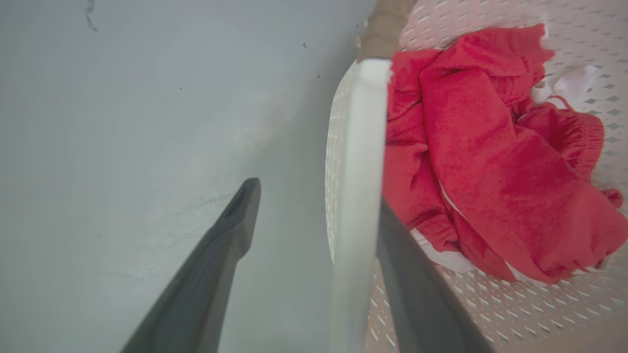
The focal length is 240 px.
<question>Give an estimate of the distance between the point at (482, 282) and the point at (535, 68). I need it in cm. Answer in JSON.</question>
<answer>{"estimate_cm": 19.5}</answer>
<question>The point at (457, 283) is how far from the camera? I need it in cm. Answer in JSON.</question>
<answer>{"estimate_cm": 22.0}</answer>
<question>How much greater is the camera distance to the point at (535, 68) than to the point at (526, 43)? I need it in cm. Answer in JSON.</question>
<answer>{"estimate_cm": 2.7}</answer>
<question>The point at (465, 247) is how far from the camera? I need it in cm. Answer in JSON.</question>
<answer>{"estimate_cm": 21.6}</answer>
